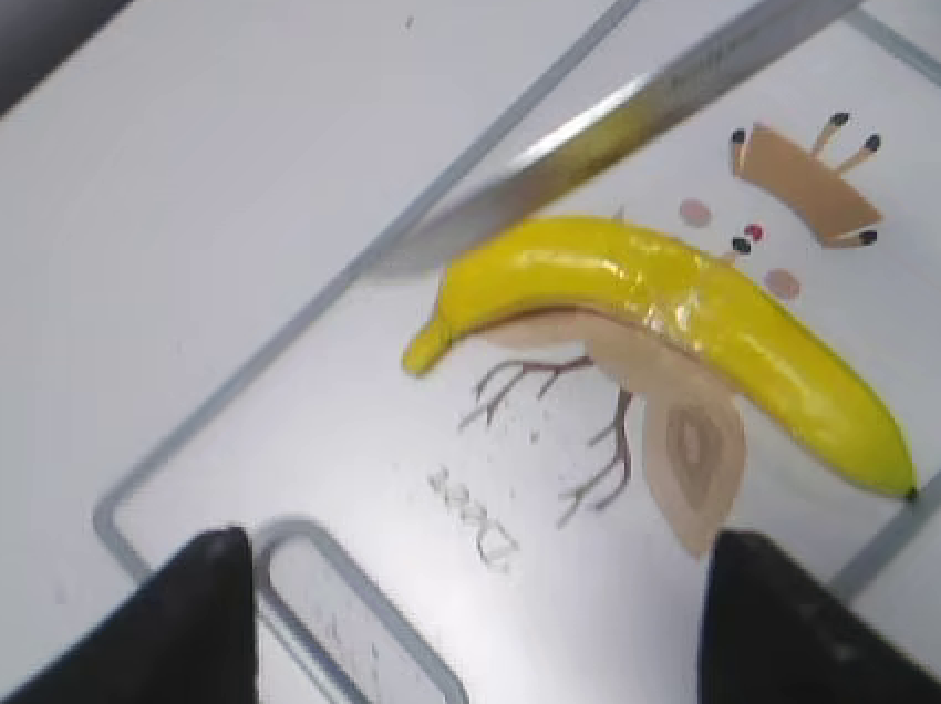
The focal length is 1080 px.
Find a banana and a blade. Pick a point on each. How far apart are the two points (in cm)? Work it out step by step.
Banana: at (616, 268), depth ≈ 39.0 cm
Blade: at (660, 100), depth ≈ 43.4 cm
Offset across the image ≈ 7.3 cm
Depth offset = 43.4 − 39.0 = 4.4 cm
Distance = √(offset across the image² + depth offset²) = √(7.3² + 4.4²) = 8.5 cm
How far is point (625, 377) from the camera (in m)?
0.41
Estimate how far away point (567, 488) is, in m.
0.41
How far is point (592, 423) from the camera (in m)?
0.41
